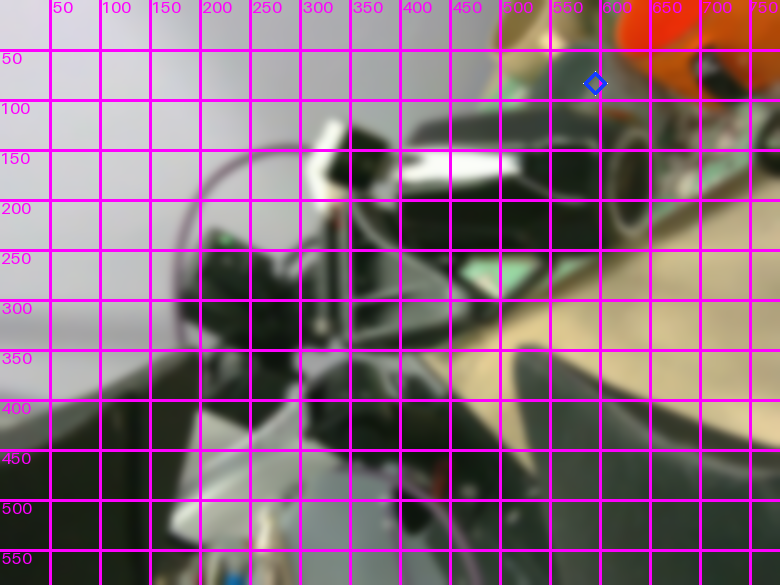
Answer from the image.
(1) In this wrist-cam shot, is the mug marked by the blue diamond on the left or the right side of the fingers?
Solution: Pretty sure it's right.
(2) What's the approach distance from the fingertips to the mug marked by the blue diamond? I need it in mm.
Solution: I'd say 273 mm.
